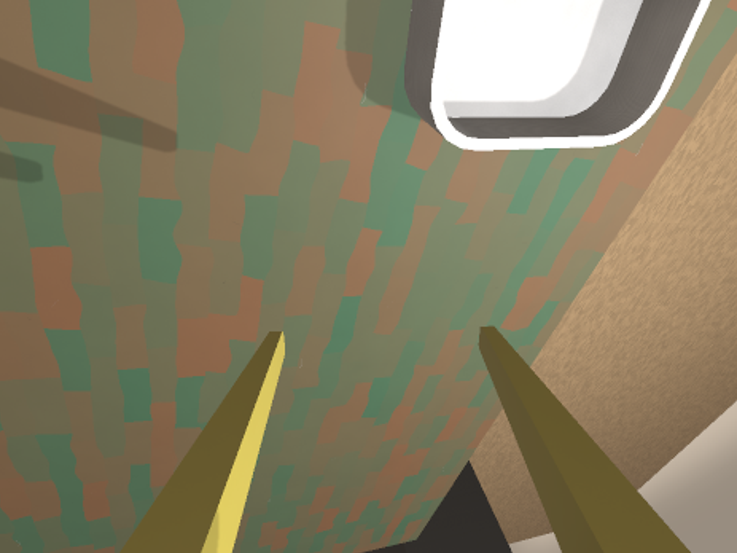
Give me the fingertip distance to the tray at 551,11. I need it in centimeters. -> about 21.8cm
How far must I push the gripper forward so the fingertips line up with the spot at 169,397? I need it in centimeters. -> about 12.7cm
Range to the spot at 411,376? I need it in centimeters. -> about 42.3cm
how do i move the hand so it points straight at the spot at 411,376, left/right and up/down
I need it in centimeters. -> right by 4.1cm, then down by 18.1cm
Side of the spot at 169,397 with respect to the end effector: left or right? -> left
